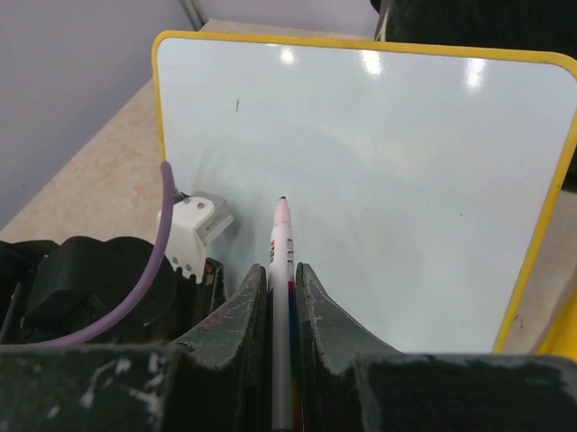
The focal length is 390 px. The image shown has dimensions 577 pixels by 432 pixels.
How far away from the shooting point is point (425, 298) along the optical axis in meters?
0.31

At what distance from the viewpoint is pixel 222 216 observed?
338 mm

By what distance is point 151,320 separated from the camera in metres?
0.24

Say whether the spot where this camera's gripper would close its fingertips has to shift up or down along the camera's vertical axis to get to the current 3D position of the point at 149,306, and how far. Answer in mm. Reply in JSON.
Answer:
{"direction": "down", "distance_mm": 34}

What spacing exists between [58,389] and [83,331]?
0.22 metres

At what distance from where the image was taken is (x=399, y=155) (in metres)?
0.29

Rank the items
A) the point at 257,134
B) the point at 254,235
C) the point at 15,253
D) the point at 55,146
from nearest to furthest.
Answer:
1. the point at 15,253
2. the point at 257,134
3. the point at 254,235
4. the point at 55,146

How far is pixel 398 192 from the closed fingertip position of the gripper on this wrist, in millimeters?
180

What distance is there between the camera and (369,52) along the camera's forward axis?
278 mm

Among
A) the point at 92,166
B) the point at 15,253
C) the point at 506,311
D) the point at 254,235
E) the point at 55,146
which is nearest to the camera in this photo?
the point at 15,253

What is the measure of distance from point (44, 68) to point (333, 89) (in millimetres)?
626

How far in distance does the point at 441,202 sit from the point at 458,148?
1.63 inches

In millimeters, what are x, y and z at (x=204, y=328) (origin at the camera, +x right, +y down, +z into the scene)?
(-19, 25, 87)

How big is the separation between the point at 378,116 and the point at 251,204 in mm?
144

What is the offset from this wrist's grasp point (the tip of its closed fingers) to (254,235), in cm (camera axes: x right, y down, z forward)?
(-3.1, -0.2, 23.3)

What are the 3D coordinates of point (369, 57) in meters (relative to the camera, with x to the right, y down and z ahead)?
(0.058, -0.114, 0.279)

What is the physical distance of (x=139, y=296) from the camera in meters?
0.23

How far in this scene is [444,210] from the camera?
0.29m

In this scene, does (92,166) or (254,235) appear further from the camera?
(92,166)

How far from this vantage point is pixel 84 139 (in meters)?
0.79

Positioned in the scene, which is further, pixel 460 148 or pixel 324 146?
pixel 324 146

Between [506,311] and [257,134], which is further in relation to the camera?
[257,134]

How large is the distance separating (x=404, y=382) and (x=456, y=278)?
0.29 m

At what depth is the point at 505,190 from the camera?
0.26m

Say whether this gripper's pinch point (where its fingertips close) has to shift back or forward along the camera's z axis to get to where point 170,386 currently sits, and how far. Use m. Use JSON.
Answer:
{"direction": "back", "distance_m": 0.117}

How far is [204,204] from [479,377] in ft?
1.03

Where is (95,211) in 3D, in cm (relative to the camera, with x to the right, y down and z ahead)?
(-30.9, -0.8, 62.7)
